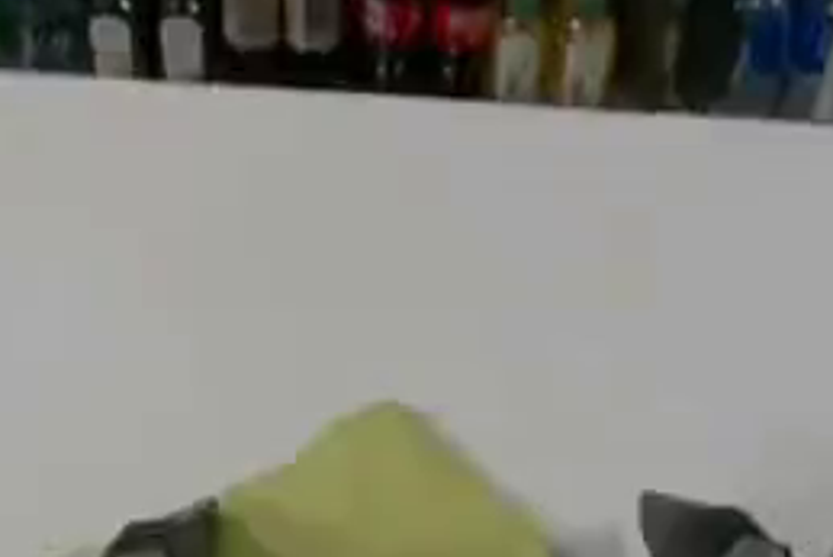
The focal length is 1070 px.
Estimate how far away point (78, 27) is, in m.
1.144
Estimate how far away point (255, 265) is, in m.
0.303
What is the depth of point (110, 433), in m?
0.249
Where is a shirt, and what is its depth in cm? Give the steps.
Position in the image: (374, 519)
Opposite edges: (220, 511), (532, 511)
Apparent size = 532 - 220 = 312 px
Actual size ≈ 6.8 cm
Depth = focal length × actual size / apparent size = 1070 × 6.8 / 312 = 23.3 cm
